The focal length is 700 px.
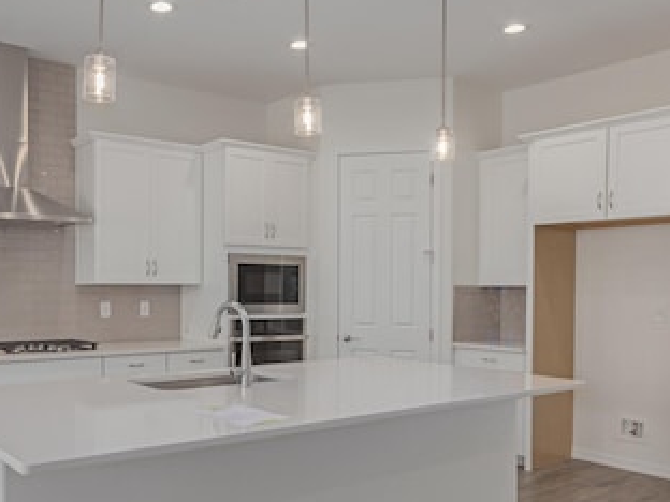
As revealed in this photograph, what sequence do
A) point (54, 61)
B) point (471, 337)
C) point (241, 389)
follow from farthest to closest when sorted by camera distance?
point (471, 337), point (54, 61), point (241, 389)

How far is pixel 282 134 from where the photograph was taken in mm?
6135

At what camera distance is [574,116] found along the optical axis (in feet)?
18.7

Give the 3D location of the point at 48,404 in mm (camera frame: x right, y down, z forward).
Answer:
(-1025, 551, 2330)

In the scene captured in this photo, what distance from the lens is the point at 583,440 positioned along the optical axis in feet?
18.6

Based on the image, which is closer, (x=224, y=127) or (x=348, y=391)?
(x=348, y=391)

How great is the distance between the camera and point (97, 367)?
424 centimetres

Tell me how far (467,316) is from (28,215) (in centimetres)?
341

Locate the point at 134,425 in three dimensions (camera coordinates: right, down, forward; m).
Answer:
(-0.63, 0.55, 2.08)

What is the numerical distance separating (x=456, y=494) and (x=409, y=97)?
3266mm

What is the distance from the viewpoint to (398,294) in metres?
5.58

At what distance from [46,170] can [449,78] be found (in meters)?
3.11

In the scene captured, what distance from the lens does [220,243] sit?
16.8 ft

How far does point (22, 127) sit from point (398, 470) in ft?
10.8

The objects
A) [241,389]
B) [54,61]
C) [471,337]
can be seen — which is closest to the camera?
[241,389]

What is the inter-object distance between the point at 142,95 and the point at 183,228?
3.67ft

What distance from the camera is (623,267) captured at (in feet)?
18.1

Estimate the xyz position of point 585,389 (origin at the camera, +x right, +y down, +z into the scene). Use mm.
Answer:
(1837, 1064, 5702)

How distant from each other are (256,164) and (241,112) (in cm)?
94

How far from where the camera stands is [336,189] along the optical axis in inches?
224

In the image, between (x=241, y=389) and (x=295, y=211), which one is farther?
(x=295, y=211)

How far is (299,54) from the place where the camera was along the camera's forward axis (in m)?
4.98

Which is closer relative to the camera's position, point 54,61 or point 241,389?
point 241,389
